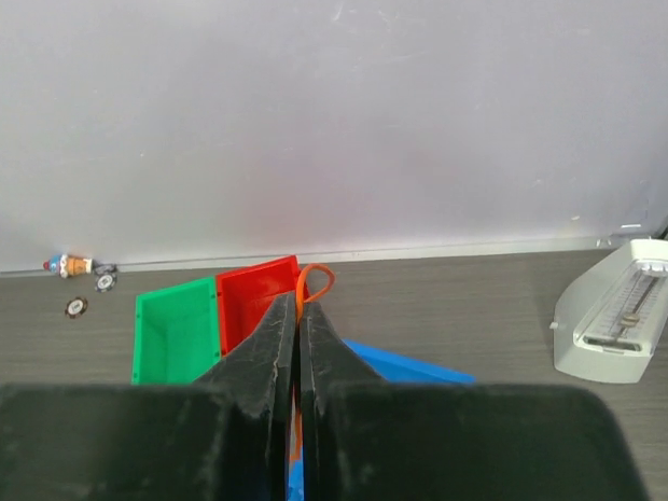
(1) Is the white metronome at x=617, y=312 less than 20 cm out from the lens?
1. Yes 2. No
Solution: 2
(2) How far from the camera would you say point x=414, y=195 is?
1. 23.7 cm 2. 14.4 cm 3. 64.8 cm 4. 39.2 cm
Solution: 3
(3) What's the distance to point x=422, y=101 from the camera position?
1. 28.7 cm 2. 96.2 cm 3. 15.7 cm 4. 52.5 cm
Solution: 4
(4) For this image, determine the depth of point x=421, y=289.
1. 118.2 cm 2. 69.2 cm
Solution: 2
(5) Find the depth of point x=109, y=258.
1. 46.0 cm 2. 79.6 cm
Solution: 2
